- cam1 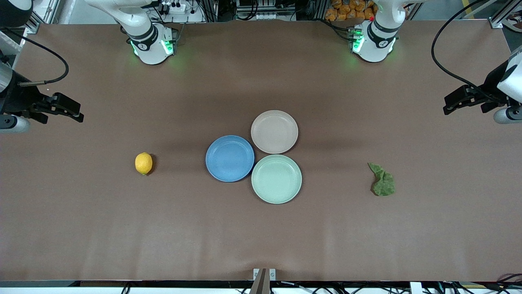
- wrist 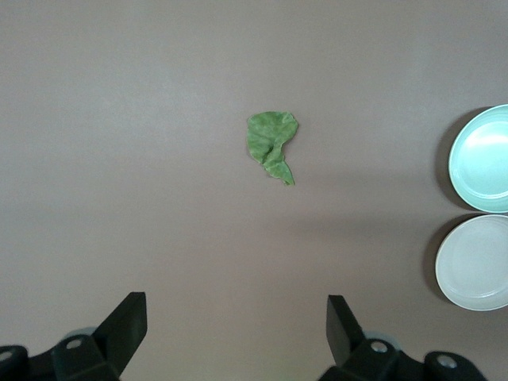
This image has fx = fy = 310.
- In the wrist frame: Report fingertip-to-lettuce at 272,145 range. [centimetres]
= 44.3
